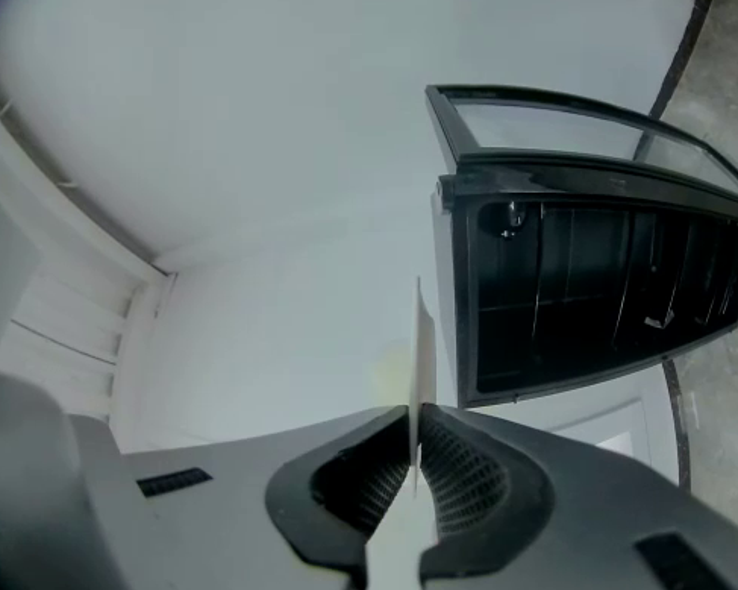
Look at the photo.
(1) Is the surface at x=294, y=272 nearer than 63 cm to the camera or not?
(A) No
(B) Yes
Solution: A
(2) Estimate depth: the surface at x=543, y=414.
(A) 62.3 cm
(B) 110.0 cm
(C) 194.2 cm
Solution: A
(3) How far are the surface at x=234, y=291 and the surface at x=381, y=295 from each other?
(A) 247.0 cm
(B) 45.4 cm
(C) 140.5 cm
(D) 79.9 cm
Solution: D
(4) Estimate depth: the surface at x=381, y=295.
(A) 144.5 cm
(B) 92.3 cm
Solution: B
(5) does the surface at x=255, y=319 sit closer to the lens than the surface at x=614, y=200 does
(A) Yes
(B) No
Solution: B
